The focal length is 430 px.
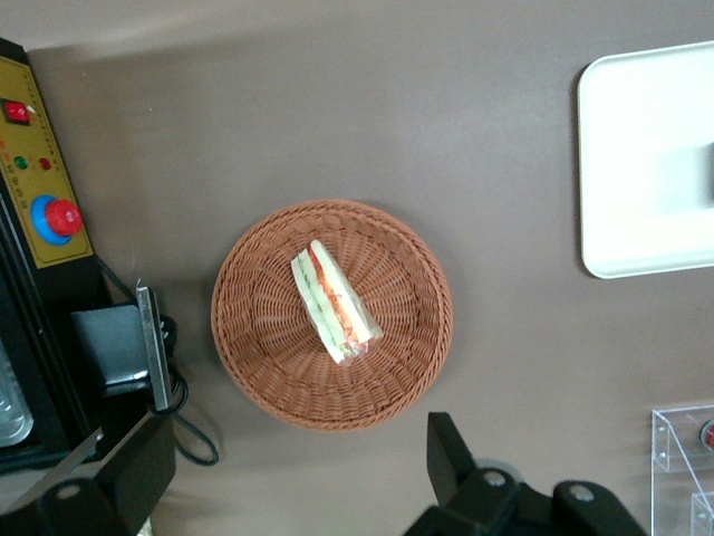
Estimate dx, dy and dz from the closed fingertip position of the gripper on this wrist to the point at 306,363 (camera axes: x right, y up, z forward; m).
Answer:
(-0.060, -0.068, 0.417)

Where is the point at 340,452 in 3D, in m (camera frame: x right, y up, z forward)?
(-0.028, -0.258, 0.622)

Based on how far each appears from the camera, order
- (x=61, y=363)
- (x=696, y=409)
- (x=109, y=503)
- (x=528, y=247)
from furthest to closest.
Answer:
(x=696, y=409) > (x=528, y=247) > (x=61, y=363) > (x=109, y=503)

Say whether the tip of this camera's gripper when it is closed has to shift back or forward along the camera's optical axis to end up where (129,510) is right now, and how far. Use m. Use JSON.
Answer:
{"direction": "back", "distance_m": 0.050}

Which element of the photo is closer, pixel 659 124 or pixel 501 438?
pixel 659 124

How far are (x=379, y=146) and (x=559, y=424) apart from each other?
454 mm

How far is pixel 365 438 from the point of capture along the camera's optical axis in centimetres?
61.6

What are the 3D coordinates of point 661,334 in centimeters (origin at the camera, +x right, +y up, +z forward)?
(40.1, -8.1, 57.3)

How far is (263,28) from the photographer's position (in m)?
0.507

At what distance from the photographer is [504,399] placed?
598mm

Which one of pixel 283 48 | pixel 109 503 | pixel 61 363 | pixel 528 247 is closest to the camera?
pixel 109 503

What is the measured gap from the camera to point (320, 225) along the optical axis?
20.67 inches

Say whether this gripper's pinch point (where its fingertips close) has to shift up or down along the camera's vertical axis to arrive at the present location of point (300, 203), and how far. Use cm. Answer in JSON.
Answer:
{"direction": "up", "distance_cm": 13.2}

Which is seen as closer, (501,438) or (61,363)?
(61,363)

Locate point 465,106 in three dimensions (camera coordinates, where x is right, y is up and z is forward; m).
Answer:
(0.127, 0.201, 0.520)

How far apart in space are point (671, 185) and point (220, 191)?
0.561 meters

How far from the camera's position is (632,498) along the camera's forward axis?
625 mm

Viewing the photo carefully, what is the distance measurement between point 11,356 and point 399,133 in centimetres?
48.2

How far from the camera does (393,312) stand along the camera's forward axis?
56.1 cm

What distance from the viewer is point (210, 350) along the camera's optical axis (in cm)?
59.4

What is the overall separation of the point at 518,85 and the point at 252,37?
320 millimetres

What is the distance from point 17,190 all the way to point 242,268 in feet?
0.787

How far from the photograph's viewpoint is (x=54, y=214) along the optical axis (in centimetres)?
48.2

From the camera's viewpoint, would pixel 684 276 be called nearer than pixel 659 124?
No

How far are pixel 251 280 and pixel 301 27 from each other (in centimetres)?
31.0

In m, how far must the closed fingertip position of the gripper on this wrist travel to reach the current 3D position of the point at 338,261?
0.385

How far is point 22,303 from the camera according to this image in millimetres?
431
